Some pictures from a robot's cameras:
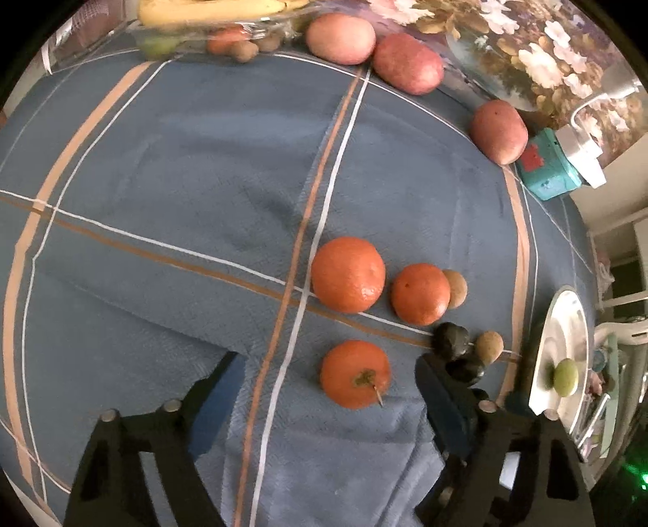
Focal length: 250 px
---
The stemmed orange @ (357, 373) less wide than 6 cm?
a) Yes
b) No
a
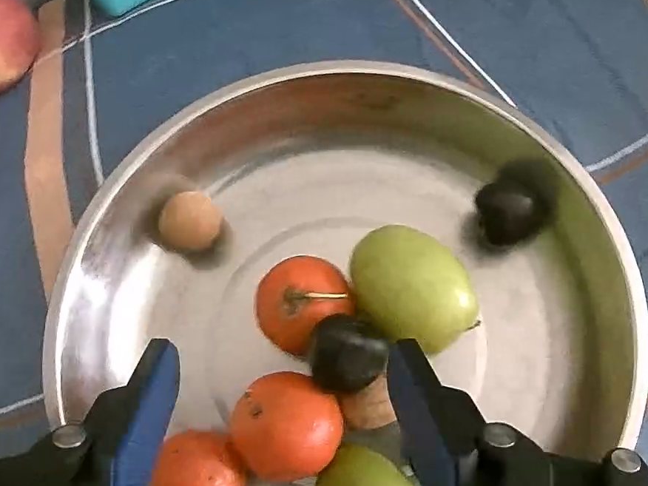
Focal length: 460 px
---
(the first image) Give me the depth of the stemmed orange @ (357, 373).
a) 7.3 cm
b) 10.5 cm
b
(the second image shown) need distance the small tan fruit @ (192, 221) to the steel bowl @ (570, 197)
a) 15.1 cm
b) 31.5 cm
a
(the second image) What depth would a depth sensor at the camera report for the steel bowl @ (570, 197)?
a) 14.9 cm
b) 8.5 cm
a
